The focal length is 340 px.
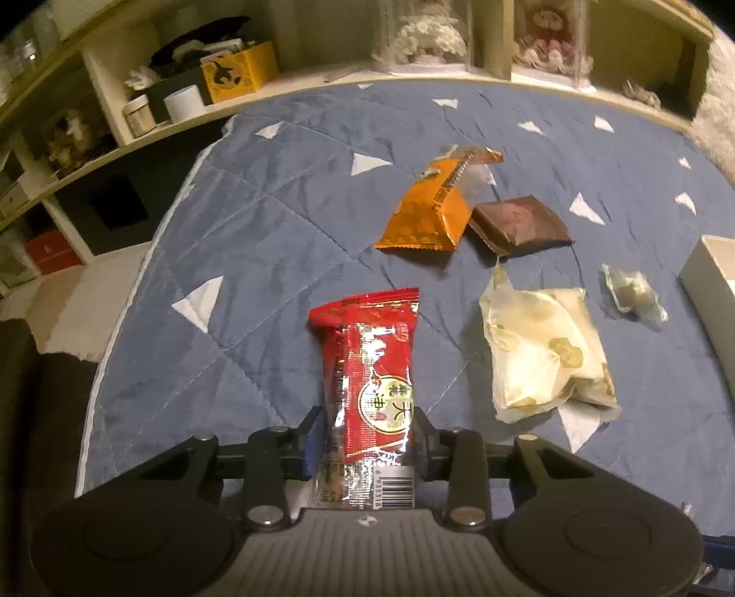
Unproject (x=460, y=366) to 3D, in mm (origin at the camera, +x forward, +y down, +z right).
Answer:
(182, 16, 52)

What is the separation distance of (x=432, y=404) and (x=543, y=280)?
0.403 ft

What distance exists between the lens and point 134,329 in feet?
0.688

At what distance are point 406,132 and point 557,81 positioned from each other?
378 mm

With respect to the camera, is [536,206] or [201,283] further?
[536,206]

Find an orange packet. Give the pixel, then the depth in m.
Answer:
(427, 211), 0.206 m

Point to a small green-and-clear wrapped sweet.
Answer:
(632, 292)

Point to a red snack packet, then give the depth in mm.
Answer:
(372, 368), 144 mm

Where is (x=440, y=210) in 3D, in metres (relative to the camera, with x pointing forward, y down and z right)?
(0.202, -0.079, 0.047)

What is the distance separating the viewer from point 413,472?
0.121m

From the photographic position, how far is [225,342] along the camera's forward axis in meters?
0.190

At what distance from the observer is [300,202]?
25.5 centimetres

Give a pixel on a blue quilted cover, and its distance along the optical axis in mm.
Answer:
(257, 239), 235 mm

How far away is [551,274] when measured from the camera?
0.216 m

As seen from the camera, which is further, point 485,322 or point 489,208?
point 489,208

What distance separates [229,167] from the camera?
307mm

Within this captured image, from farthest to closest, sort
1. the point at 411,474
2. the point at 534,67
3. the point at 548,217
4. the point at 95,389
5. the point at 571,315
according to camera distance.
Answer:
1. the point at 534,67
2. the point at 548,217
3. the point at 95,389
4. the point at 571,315
5. the point at 411,474

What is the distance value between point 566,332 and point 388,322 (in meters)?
0.097

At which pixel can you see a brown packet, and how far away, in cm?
[519, 225], 22.5 cm

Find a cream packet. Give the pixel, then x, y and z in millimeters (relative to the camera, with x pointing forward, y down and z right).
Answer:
[547,349], at (162, 7, 94)

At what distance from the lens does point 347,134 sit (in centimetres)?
31.3

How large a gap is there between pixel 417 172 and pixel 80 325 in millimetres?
766

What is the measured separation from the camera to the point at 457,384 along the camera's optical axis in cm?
17.7
